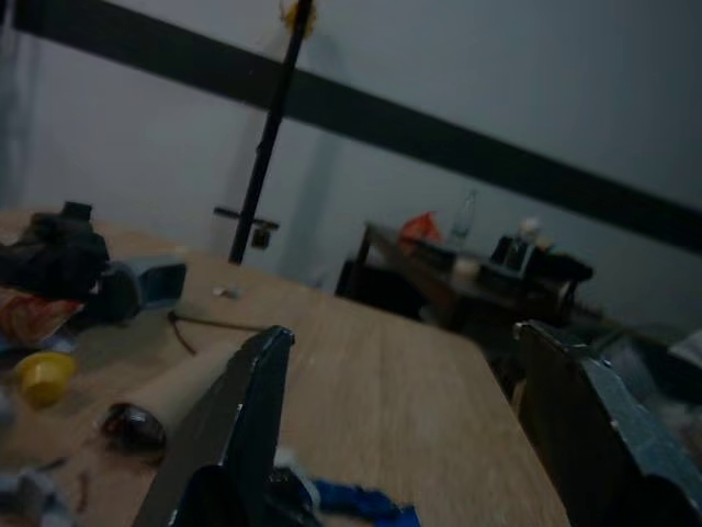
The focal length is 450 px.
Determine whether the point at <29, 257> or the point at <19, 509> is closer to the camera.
the point at <19, 509>
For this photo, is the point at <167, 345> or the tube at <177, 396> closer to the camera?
the tube at <177, 396>
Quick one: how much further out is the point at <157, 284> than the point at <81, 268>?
10.8 cm
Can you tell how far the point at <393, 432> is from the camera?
37.3 cm
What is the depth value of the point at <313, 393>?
39.0 cm
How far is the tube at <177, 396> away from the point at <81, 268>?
13.9 cm
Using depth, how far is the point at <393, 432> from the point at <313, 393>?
7.6 cm
